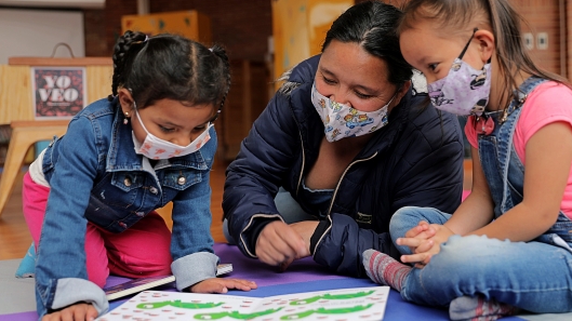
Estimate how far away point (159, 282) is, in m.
1.362
